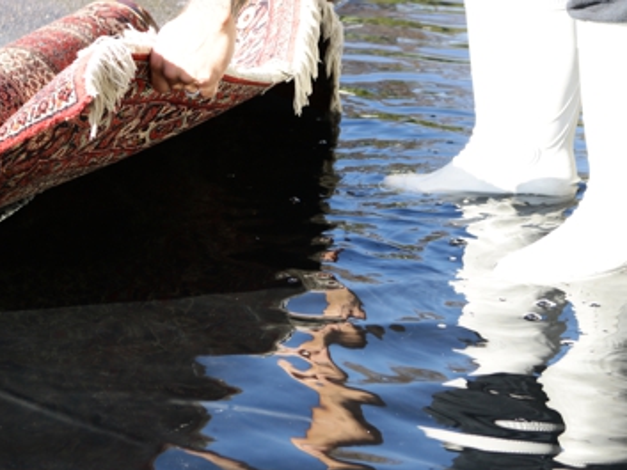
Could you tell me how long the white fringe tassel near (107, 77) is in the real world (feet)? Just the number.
0.3
